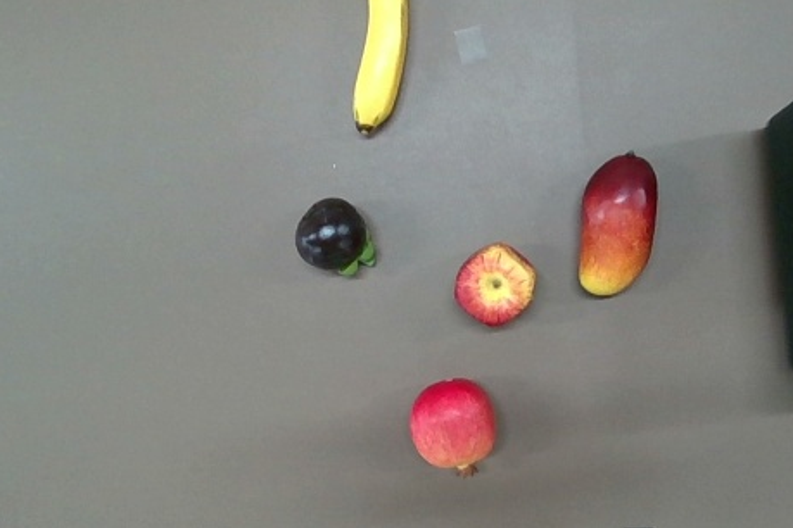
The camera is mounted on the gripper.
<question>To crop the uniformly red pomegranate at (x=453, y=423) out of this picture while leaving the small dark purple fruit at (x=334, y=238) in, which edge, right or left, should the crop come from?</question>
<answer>Right.</answer>
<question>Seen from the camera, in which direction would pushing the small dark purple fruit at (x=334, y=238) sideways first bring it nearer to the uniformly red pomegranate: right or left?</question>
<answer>Right.</answer>
